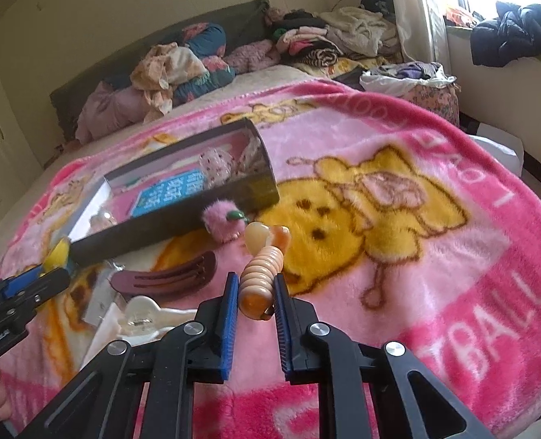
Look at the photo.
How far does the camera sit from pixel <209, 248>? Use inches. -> 9 in
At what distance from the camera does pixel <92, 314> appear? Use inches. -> 7 in
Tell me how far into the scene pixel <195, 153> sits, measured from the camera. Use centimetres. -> 42 cm
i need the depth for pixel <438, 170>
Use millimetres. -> 231 mm
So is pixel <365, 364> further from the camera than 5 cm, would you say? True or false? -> True
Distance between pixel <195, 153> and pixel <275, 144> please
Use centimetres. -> 15 cm
